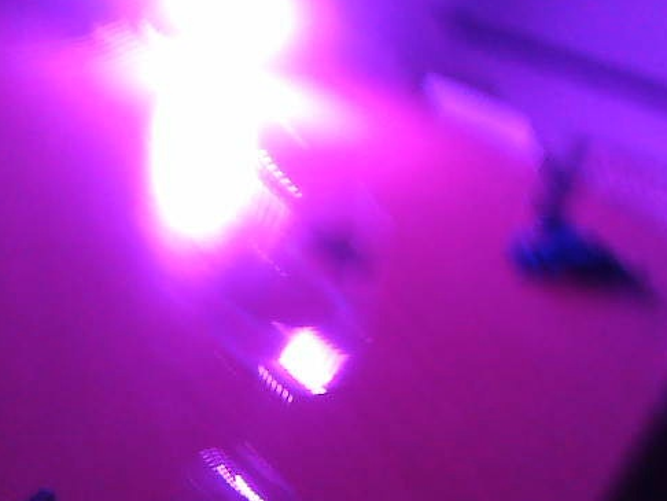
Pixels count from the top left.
Compare the depth of the point at (485, 387) and the point at (87, 159); which is closer to the camera?
=> The point at (485, 387).
I wonder if the point at (603, 434) is further away from the camera than the point at (109, 450).
=> Yes.
camera to the point at (501, 158) distance pls
=> 55.3 inches.
Find the distance between the point at (493, 386) and the camera.
=> 22.8 inches.
Find the depth of the point at (553, 301).
=> 30.9 inches.
Calculate the distance from the point at (553, 301) to the point at (109, 450).
=> 22.4 inches.
